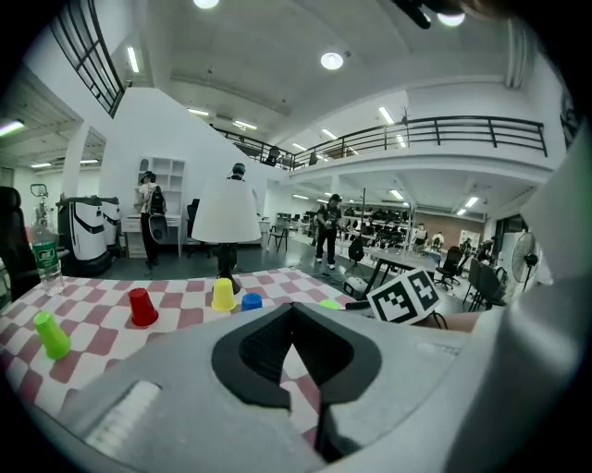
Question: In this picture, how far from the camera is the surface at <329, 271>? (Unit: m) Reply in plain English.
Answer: Around 2.83 m.

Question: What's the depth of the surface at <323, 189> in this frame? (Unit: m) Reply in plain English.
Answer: Around 6.47 m.

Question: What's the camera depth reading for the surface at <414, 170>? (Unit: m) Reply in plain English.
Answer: It's about 2.27 m away.

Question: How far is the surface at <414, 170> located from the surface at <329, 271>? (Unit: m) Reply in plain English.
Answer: It comes to 2.87 m.

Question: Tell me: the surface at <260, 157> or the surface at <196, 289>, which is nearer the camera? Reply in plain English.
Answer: That would be the surface at <196, 289>.

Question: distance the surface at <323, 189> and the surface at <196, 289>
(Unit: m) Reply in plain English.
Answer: They're about 6.74 m apart.

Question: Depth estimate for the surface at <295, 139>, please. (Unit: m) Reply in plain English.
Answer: 7.05 m or so.

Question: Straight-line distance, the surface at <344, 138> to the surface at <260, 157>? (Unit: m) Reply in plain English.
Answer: Just about 3.16 m.

